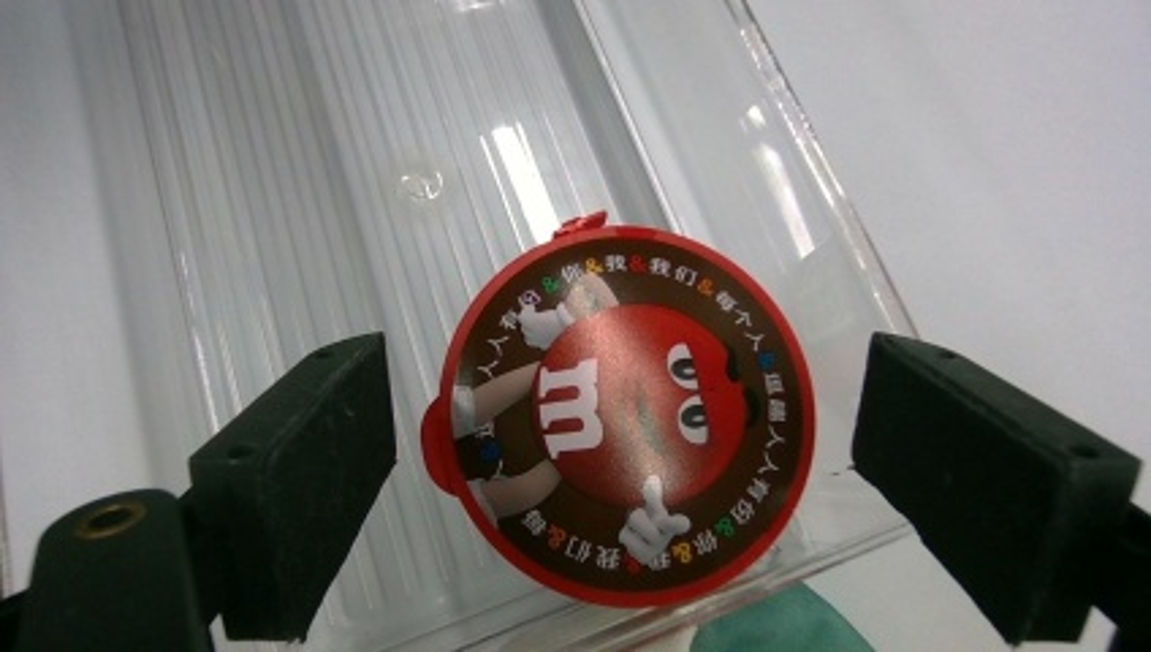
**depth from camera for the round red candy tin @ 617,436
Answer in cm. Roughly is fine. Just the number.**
9

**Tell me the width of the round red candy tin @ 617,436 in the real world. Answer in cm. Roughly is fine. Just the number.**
6

